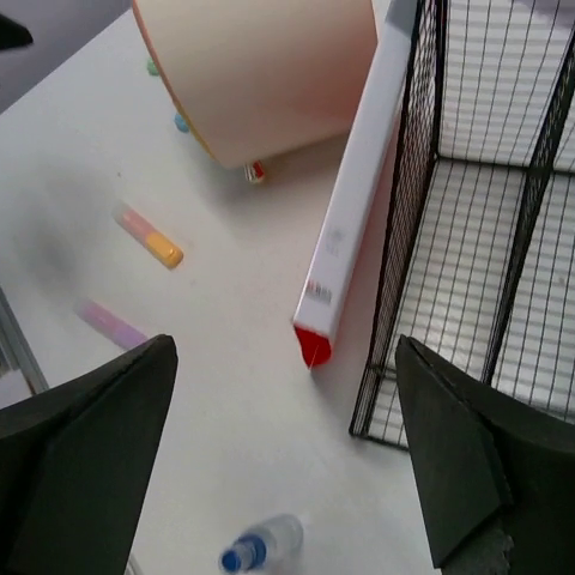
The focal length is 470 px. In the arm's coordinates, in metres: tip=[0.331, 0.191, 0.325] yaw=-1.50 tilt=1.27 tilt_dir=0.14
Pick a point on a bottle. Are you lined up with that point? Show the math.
Bottle: at (270, 542)
Where the gripper would land if it went straight down: (376, 432)
Error right in the picture ≈ -0.075 m
Error up in the picture ≈ -0.085 m
Picture right, in the arm's axes = (cos(yaw), sin(yaw)) = (cos(-1.50), sin(-1.50)) = (0.071, -0.997)
Picture up, in the arm's axes = (-sin(yaw), cos(yaw)) = (0.997, 0.071)
Move = error right · picture right + error up · picture up = -0.075 · (0.071, -0.997) + (-0.085) · (0.997, 0.071) = (-0.090, 0.069) m
New position = tip + move = (0.331, 0.191) + (-0.090, 0.069) = (0.241, 0.260) m
Length of the move = √((-0.090)² + 0.069²) = 0.113 m
Lined up (within 0.02 m)? 0.113 ≥ 0.02, so no
